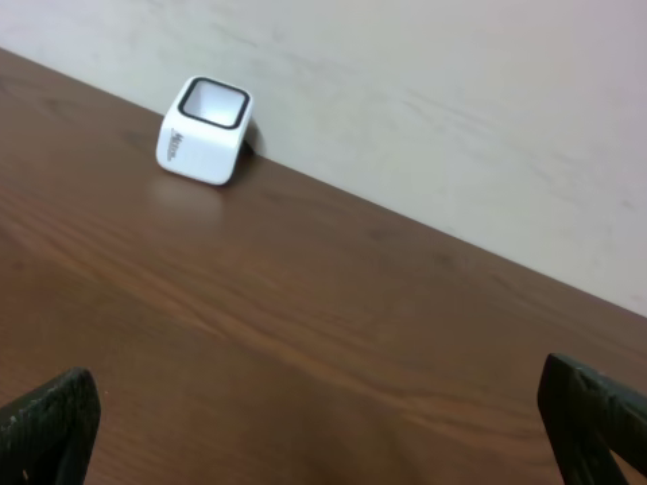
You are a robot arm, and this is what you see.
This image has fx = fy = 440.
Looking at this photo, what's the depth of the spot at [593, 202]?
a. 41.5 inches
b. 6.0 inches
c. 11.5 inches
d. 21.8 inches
d
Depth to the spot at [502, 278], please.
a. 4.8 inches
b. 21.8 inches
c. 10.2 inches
b
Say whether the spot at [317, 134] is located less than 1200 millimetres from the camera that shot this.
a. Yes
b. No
a
